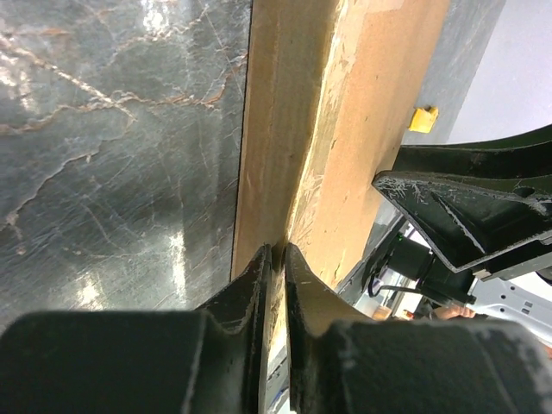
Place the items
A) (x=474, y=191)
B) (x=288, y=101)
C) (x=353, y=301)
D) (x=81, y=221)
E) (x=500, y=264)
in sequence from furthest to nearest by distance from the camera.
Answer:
1. (x=353, y=301)
2. (x=500, y=264)
3. (x=474, y=191)
4. (x=288, y=101)
5. (x=81, y=221)

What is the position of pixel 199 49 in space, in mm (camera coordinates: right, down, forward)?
(-25, -48, 103)

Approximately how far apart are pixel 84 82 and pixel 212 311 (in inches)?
2.45

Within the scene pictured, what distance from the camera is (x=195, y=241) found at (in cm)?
14.2

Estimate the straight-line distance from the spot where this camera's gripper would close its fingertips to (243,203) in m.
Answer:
0.03

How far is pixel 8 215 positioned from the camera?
7.8 centimetres

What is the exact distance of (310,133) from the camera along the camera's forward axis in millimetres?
119

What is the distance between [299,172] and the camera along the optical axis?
126 millimetres

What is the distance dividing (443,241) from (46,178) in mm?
222

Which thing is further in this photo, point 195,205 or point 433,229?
point 433,229

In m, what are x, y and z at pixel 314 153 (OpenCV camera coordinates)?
(0.012, -0.020, 0.127)

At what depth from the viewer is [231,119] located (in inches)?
5.03

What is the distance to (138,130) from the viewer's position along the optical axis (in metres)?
0.10

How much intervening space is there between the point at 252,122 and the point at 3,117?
78mm

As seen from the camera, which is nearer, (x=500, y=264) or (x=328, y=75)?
(x=328, y=75)

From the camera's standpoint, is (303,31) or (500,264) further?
(500,264)

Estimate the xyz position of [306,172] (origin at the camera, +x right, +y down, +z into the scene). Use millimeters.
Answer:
(10, -13, 128)

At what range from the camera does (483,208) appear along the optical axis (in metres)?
0.20

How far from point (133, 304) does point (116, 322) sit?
104mm

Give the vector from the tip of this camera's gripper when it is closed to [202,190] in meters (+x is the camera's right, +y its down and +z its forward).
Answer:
(-0.028, -0.026, -0.018)

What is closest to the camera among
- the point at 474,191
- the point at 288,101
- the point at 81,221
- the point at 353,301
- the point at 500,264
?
the point at 81,221

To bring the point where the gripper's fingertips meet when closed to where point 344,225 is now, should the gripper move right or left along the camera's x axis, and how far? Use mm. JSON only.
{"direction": "right", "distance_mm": 40}

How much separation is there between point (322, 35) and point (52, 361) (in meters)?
0.10

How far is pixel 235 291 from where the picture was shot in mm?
92

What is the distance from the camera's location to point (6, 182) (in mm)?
75

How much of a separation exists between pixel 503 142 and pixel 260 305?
213 mm

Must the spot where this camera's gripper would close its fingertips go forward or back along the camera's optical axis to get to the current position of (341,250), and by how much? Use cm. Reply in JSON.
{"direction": "forward", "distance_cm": 7.3}
